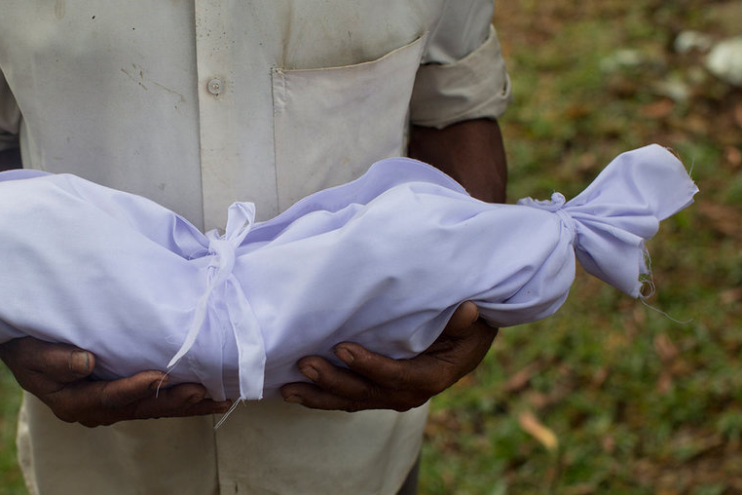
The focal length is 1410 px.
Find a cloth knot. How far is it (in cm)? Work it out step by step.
Location: (232, 300)
Endpoints: (228, 209), (241, 398)
Span in the image = √((241 - 228)² + (398 - 209)²) = 189 px
Physical span ≈ 13.6 cm
Distance = focal length × physical span / span in the image = 1410 × 13.6 / 189 = 101.5 cm
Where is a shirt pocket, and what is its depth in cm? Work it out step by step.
Location: (340, 119)
Endpoints: (276, 173), (426, 41)
Span in the image = √((426 - 276)² + (173 - 41)²) = 200 px
Physical span ≈ 15.5 cm
Distance = focal length × physical span / span in the image = 1410 × 15.5 / 200 = 109.3 cm
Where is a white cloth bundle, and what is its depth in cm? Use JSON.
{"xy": [264, 268], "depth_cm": 101.8}
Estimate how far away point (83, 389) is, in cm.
105.8
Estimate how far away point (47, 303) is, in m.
1.008
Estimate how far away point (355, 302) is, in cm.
100.1
